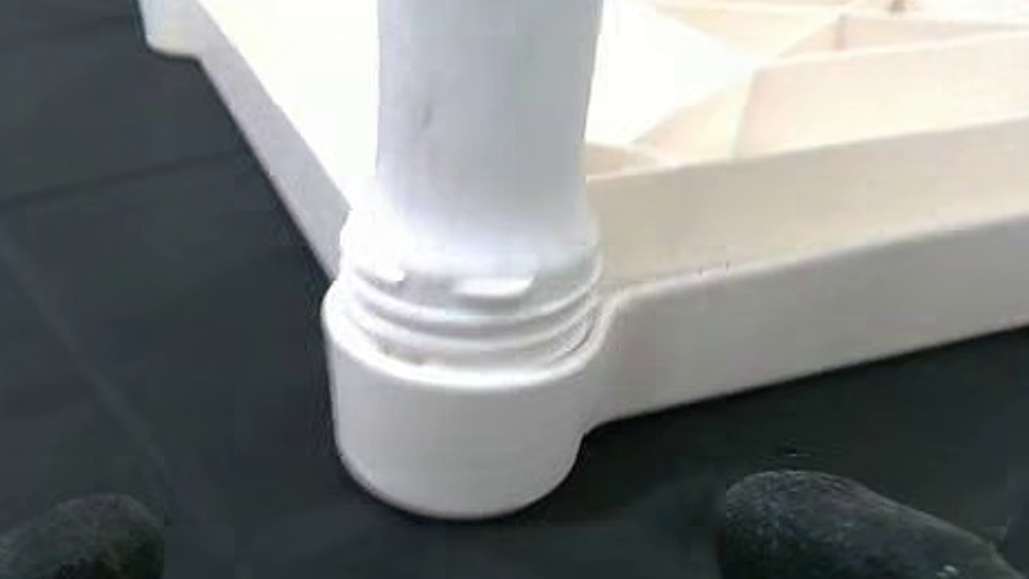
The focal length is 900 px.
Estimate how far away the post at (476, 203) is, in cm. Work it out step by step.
Physical size: about 4.2 cm
Opposite edges: (357, 200), (585, 207)
Size in the image = sqrt((585 - 357)^2 + (207 - 200)^2) = 228 px
Distance = focal length * physical size / size in the image = 900 * 4.2 / 228 = 16.6 cm
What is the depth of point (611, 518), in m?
0.191
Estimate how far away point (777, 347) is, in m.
0.216
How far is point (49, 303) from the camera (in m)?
0.256
